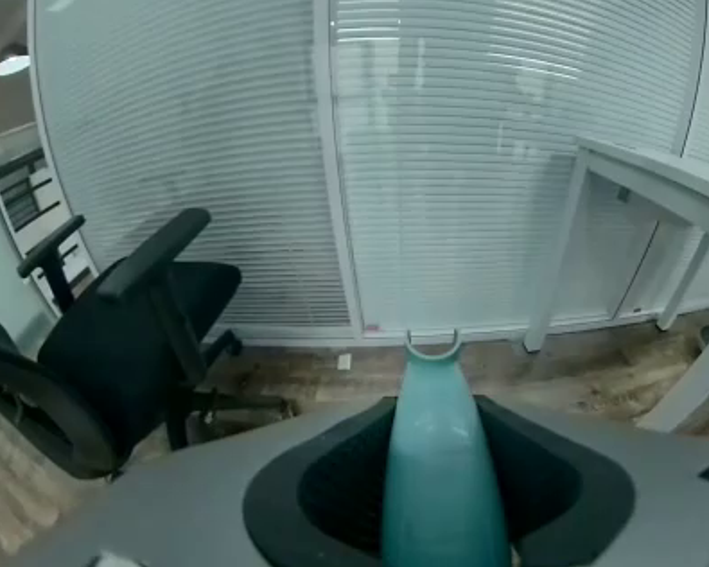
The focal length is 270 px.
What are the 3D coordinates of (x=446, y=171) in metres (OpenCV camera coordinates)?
(0.221, -0.286, 0.621)

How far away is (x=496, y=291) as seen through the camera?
82.4 centimetres

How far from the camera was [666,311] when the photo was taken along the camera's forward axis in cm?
69.3

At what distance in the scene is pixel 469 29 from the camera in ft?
1.354

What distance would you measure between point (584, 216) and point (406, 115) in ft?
1.779

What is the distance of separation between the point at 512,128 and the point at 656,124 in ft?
1.607

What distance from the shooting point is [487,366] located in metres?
0.858

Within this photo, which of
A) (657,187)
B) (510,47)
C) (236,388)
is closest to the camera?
(657,187)

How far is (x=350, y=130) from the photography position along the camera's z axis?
1.966 feet

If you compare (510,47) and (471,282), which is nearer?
(510,47)

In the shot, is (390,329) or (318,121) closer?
(318,121)

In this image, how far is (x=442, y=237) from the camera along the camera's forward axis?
73.6cm

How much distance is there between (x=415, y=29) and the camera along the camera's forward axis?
439mm

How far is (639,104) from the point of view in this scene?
379mm

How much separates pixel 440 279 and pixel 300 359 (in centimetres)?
59.2

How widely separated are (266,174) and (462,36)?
57.9cm

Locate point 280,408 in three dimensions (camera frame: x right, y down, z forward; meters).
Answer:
(-0.229, 0.368, 0.794)

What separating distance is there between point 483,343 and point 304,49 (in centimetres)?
107.3

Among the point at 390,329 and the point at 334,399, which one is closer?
the point at 334,399

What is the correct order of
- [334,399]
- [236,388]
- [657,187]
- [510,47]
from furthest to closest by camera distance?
[236,388] → [334,399] → [510,47] → [657,187]

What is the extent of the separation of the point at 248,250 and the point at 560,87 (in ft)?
3.209

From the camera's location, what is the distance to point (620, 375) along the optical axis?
2.187ft

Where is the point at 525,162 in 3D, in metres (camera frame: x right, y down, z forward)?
(0.428, -0.320, 0.565)
